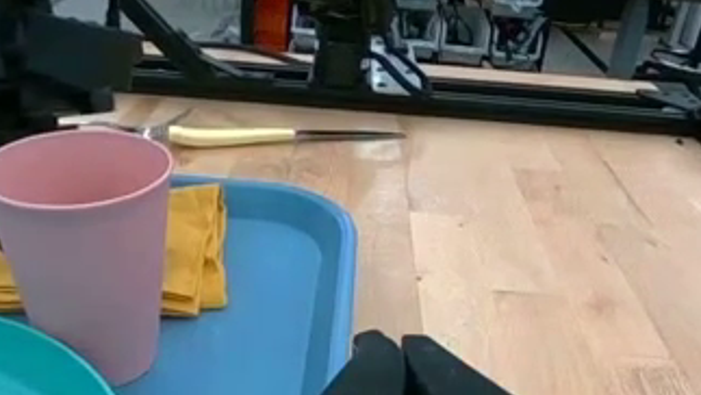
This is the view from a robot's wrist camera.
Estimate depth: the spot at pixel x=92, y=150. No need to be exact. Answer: 35 centimetres
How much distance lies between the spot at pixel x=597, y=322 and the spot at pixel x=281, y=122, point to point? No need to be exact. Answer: 37 centimetres
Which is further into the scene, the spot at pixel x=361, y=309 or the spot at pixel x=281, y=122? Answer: the spot at pixel x=281, y=122
